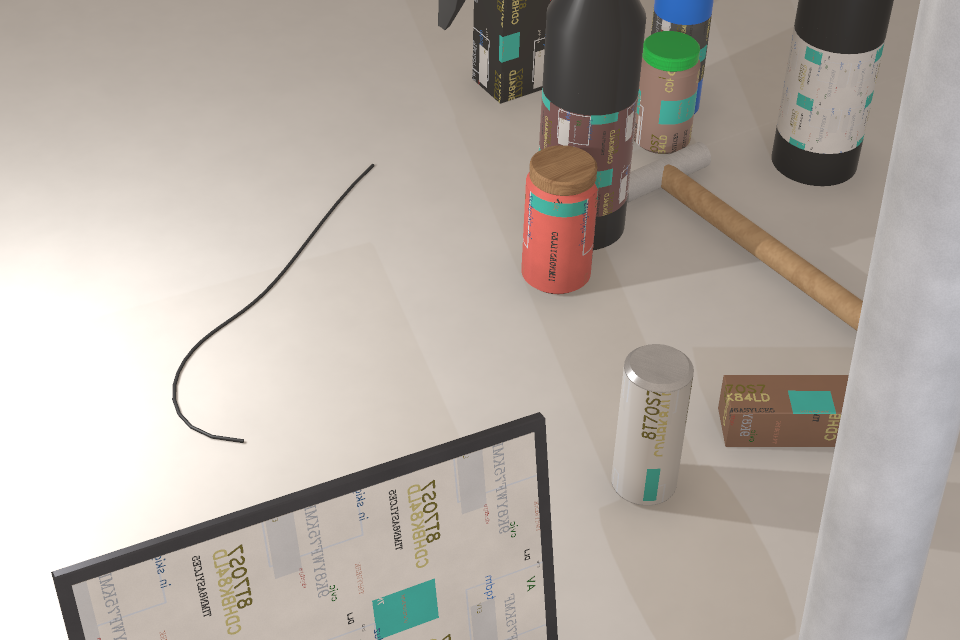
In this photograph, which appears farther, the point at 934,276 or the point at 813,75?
the point at 813,75

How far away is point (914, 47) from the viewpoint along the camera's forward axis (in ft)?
2.27

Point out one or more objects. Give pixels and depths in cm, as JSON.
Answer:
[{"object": "can", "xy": [651, 423], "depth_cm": 120.9}, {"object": "jar", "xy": [559, 219], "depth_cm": 140.5}]

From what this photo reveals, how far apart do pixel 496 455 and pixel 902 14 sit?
1.05m

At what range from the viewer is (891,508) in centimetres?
82.7

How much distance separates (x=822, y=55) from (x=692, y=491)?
18.78 inches

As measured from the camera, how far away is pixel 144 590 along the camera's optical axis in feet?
3.19

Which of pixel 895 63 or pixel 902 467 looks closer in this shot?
pixel 902 467

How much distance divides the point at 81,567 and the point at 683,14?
91.8 cm

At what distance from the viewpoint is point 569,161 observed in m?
1.41

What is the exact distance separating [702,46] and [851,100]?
0.18 meters

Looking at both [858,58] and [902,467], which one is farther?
[858,58]

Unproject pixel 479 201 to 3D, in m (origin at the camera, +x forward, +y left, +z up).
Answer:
(1.575, 0.001, 0.118)

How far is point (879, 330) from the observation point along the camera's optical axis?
77.0cm

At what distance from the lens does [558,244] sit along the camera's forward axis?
142.4 cm

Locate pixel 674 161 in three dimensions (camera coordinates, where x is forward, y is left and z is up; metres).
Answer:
(1.590, -0.195, 0.159)

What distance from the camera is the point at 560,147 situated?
4.670 ft

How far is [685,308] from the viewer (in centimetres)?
145.9
